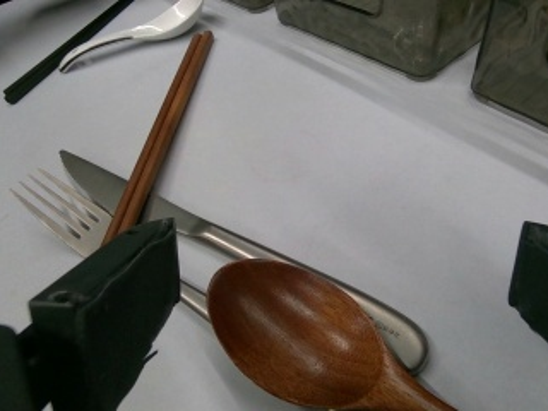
distance camera to the point at (220,158) (metres)	0.215
camera depth of the point at (271,348) (metres)	0.123
distance from the point at (353,221) to the point at (220,158) (metres)	0.089
